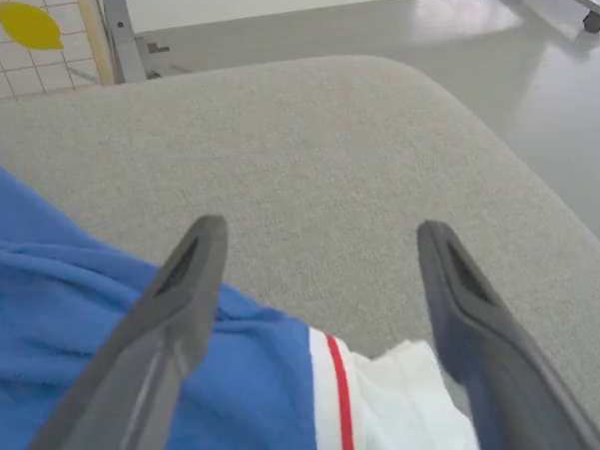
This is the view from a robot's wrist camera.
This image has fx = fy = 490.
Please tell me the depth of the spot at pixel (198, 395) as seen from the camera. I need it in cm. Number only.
21.0

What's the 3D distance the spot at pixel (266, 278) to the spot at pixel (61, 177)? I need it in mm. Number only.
152

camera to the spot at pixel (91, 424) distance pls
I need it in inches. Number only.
2.5

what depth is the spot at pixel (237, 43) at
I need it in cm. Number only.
109.7

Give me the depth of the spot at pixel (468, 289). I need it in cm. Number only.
8.9

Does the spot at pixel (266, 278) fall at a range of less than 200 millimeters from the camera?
no

